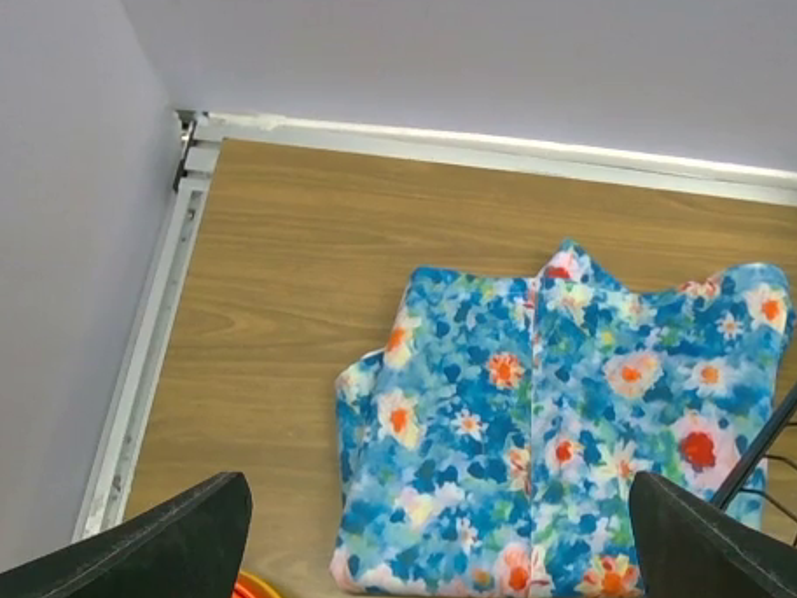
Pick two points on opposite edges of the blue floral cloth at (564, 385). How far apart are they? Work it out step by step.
True size: about 23.9 cm
Edges: (556, 597), (570, 242)
Apparent size = sqrt((570 - 556)^2 + (597 - 242)^2) = 355 px
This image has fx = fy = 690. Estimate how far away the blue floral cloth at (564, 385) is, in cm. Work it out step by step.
Distance from the camera = focal length * true size / apparent size = 690 * 23.9 / 355 = 46.5 cm
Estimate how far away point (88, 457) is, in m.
0.46
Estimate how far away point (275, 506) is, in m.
0.44
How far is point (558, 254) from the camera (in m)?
0.48
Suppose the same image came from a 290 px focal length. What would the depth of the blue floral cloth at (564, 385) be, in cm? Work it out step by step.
Distance from the camera = focal length * true size / apparent size = 290 * 23.9 / 355 = 19.5 cm
